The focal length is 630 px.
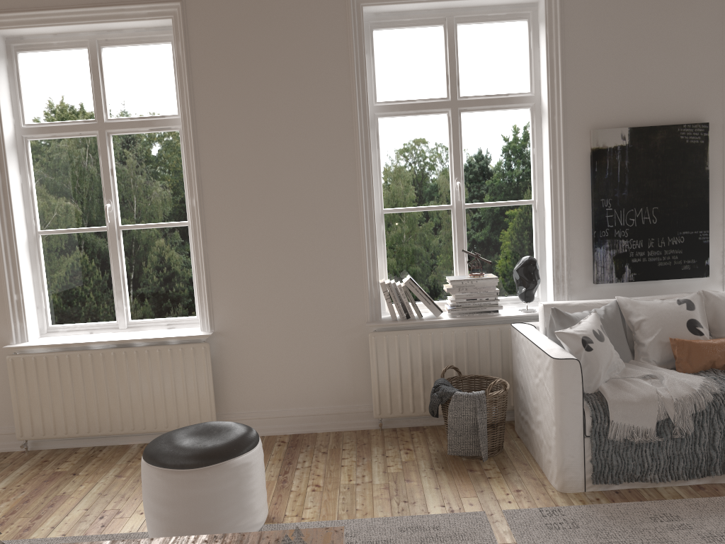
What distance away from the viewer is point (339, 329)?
382cm

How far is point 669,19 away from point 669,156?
0.79 m

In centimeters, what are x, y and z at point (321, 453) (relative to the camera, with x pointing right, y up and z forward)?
(-23, -102, 353)

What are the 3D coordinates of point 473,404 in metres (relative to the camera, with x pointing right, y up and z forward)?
(0.57, -0.68, 3.25)

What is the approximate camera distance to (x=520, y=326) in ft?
11.6

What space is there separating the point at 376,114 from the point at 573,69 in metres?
1.18

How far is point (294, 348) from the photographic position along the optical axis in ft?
12.6

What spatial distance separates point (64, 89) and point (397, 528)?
3.20 meters

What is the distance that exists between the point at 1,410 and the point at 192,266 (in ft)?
4.76

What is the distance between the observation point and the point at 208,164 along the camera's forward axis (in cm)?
371

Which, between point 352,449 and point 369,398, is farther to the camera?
point 369,398

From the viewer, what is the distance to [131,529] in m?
2.81

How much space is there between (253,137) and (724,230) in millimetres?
2861

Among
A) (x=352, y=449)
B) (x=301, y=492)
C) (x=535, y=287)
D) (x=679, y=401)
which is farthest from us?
(x=535, y=287)

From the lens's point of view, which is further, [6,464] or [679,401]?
[6,464]

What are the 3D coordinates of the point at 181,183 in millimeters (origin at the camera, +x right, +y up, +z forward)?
(-1130, 555, 3924)

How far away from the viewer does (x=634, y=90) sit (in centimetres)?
367

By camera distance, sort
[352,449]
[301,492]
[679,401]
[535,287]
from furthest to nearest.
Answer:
[535,287] > [352,449] > [301,492] > [679,401]

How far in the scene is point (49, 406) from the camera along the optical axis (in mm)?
3778

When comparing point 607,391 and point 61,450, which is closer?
point 607,391

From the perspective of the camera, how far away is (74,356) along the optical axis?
3.75m

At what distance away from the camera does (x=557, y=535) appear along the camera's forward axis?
2.54 meters

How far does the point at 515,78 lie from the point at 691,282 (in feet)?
5.36
